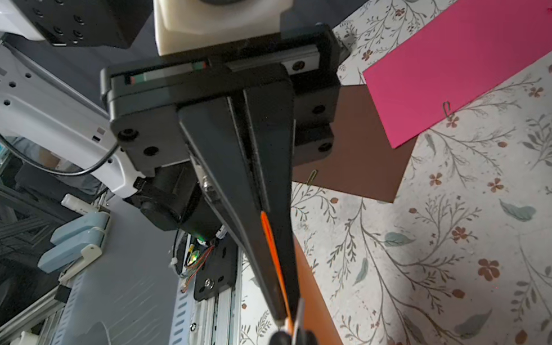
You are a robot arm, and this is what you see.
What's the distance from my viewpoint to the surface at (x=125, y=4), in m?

0.222

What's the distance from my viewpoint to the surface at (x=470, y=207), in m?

0.321

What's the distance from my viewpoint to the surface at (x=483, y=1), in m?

0.418

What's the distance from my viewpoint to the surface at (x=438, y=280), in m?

0.312

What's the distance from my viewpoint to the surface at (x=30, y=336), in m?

0.845

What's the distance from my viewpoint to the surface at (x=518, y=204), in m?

0.294

